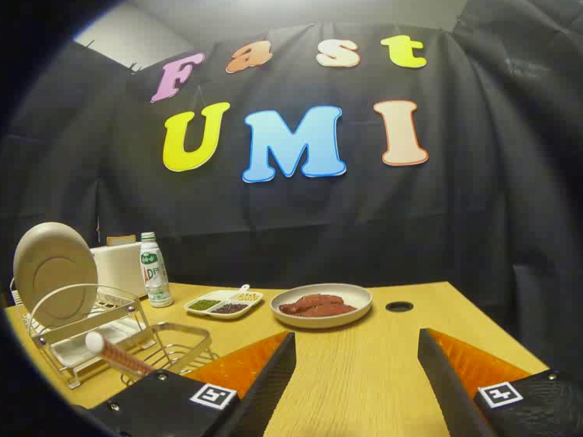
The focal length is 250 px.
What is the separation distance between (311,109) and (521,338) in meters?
1.145

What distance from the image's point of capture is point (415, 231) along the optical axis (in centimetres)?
73.4

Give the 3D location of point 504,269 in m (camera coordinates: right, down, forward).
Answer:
(0.659, 0.180, 0.578)

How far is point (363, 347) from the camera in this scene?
0.300m

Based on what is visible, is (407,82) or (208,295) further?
(407,82)

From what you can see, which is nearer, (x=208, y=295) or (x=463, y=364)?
(x=463, y=364)

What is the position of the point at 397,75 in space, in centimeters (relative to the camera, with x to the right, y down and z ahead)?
(36.5, -67.0, 79.7)

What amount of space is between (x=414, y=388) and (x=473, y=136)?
2.884ft

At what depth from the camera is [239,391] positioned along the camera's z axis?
0.078 metres

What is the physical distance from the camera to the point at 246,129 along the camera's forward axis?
87.6 cm

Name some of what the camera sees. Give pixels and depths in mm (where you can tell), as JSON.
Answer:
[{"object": "wire basket", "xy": [181, 345]}, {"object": "beige plate", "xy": [54, 270]}, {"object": "wooden table", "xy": [355, 404], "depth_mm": 177}, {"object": "small divided tray", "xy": [223, 304], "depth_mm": 524}, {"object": "green-and-white label", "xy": [154, 270], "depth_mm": 538}, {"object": "wire dish rack", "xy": [84, 330]}]

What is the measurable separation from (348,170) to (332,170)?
0.053m

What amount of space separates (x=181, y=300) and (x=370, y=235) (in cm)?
60.8

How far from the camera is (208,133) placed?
90.2cm

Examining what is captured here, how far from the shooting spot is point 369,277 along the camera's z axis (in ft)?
2.496

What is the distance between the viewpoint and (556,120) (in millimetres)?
386

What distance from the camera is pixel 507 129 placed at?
1.874ft

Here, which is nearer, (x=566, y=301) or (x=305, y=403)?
(x=305, y=403)
